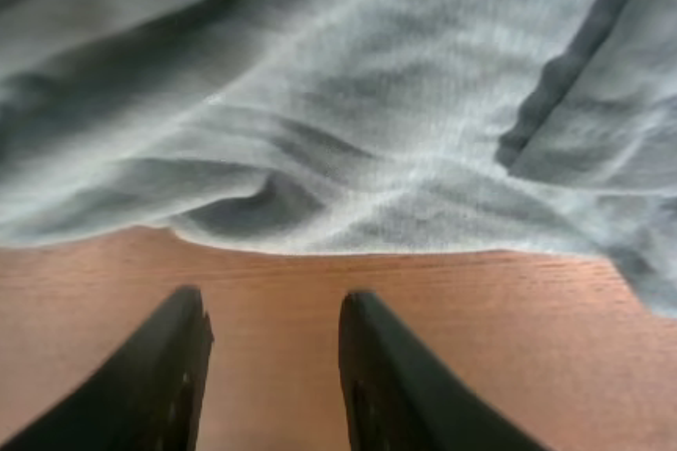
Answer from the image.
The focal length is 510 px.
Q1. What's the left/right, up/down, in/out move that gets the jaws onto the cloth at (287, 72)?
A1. 4 mm to the right, 39 mm up, 62 mm forward.

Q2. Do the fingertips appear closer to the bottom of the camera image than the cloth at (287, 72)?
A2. Yes.

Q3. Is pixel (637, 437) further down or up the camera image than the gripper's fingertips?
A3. Down.

